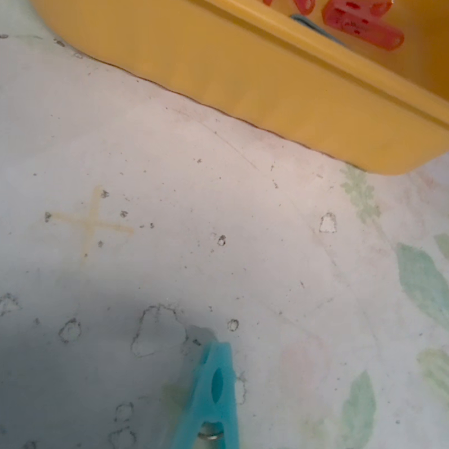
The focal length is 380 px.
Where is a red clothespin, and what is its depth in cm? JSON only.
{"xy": [352, 15], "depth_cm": 23.5}
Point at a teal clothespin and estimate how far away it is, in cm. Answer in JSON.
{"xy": [213, 408], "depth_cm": 13.7}
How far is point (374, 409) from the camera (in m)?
0.17
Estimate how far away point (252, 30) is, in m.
0.14
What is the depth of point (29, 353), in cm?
12.9
